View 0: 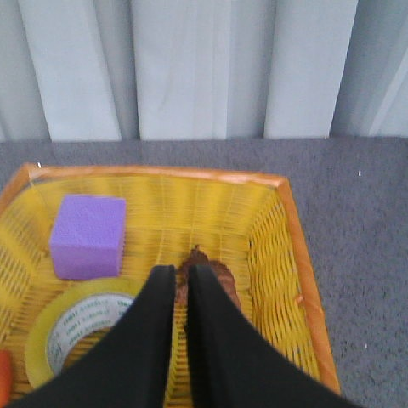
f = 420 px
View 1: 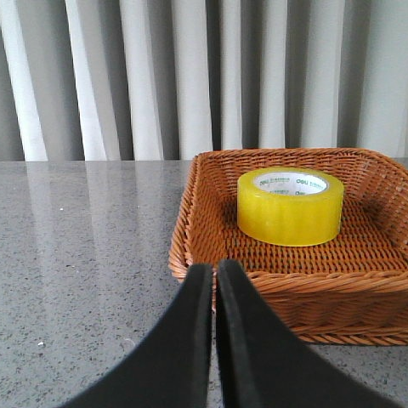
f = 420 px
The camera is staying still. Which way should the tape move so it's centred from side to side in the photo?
left
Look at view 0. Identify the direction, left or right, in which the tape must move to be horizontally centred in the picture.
right
